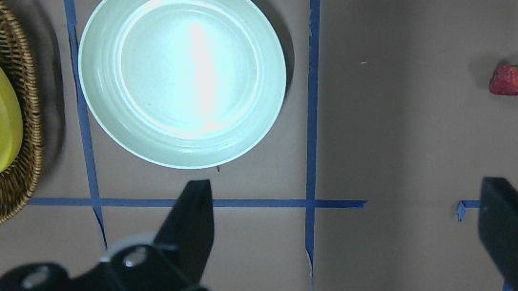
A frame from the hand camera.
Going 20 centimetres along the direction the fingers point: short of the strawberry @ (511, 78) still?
yes
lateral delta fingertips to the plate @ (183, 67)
left: 14.7 centimetres
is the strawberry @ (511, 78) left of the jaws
no
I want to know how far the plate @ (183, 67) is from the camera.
44.7 centimetres
